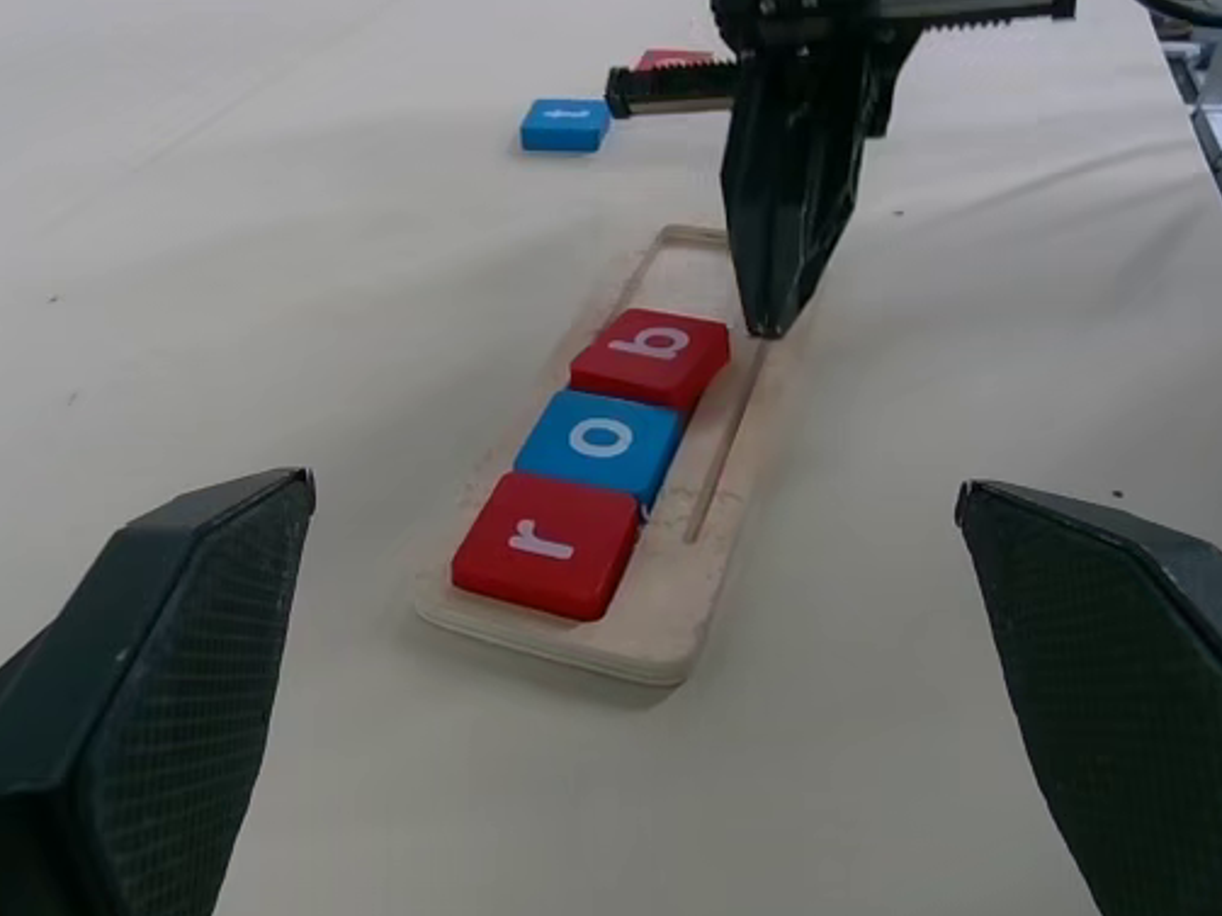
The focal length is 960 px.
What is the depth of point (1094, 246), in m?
0.274
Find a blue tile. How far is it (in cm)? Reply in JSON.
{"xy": [589, 438], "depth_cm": 19.9}
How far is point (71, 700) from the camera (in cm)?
5.9
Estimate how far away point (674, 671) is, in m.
0.161
